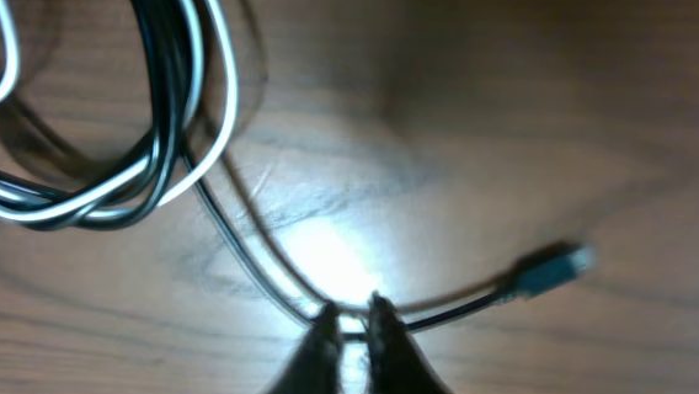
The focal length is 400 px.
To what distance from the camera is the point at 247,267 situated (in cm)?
16.1

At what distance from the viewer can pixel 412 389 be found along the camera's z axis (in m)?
0.061

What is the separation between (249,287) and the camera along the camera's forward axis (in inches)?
6.45

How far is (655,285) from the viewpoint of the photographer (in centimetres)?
15.1

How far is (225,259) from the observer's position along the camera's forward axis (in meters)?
0.161

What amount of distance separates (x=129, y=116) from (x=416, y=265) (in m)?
0.121

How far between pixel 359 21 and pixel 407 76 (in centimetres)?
2.4

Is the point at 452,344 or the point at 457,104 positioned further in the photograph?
the point at 452,344

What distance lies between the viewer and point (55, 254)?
16.5cm

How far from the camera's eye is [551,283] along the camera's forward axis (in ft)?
0.497

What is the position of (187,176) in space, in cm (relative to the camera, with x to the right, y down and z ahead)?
(-6.0, -0.8, 14.8)

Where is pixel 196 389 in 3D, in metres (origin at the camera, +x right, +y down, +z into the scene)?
(-0.071, 0.090, 0.184)

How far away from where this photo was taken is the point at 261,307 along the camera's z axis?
0.547 feet

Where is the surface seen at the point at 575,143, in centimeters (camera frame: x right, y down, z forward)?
(7.7, -1.8, 13.7)

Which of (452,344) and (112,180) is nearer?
(112,180)

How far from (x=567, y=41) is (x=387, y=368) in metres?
0.116

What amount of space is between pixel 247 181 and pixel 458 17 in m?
0.092

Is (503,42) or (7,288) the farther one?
(7,288)

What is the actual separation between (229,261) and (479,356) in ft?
0.364

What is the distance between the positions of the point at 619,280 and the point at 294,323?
0.129 m

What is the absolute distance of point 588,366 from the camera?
0.541 ft
